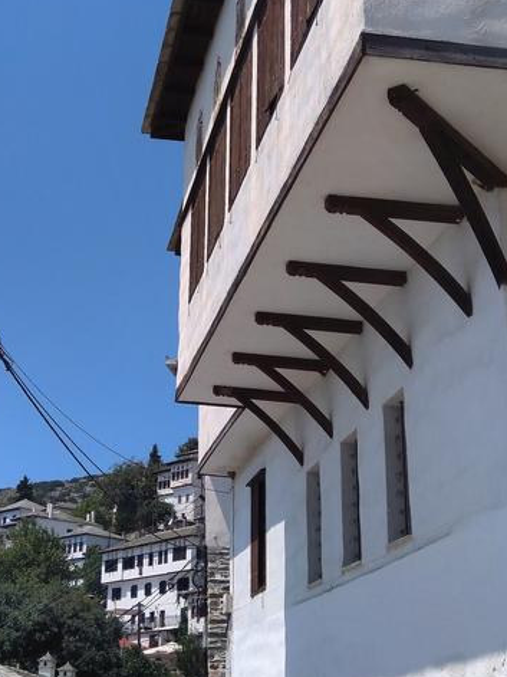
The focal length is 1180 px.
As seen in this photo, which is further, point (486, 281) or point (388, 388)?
point (388, 388)

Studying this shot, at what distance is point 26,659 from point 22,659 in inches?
7.7

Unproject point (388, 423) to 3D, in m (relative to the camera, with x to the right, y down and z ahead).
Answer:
(1.26, 0.78, 11.20)

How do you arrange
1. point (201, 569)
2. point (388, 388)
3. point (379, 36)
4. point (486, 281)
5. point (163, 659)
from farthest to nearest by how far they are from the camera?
point (163, 659)
point (201, 569)
point (388, 388)
point (486, 281)
point (379, 36)

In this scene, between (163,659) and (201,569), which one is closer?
(201,569)

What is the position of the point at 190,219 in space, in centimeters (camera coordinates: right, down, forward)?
(-85, -161, 1573)

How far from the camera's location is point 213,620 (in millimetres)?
20428

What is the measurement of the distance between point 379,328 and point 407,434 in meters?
0.94

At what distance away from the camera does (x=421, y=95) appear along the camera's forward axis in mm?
7984

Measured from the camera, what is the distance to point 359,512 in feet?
39.7

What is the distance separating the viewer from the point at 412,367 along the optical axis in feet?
34.1

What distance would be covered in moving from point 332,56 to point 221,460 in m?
11.2

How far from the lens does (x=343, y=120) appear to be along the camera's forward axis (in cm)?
832

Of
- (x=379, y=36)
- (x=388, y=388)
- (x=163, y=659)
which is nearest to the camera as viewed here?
(x=379, y=36)

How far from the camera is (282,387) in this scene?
13912mm

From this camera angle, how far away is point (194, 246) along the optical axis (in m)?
15.1

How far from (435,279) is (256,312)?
2985 millimetres

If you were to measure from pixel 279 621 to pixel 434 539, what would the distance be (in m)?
5.95

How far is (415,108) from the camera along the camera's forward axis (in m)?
7.97

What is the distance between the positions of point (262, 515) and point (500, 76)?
1047cm

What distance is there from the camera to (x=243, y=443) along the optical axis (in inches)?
694

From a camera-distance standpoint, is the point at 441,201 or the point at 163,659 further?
the point at 163,659

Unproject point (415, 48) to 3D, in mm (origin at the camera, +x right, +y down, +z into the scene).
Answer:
(1060, -1895, 7626)
